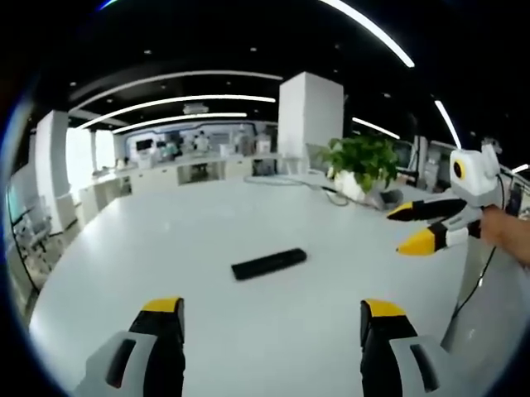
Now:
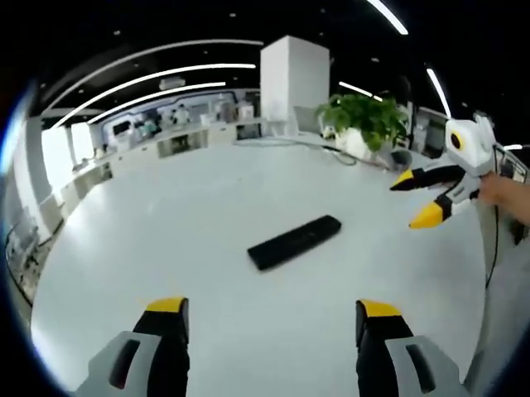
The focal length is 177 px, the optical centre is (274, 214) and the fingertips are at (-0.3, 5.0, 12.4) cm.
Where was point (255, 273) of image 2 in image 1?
[234, 282]
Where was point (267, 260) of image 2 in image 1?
[244, 275]
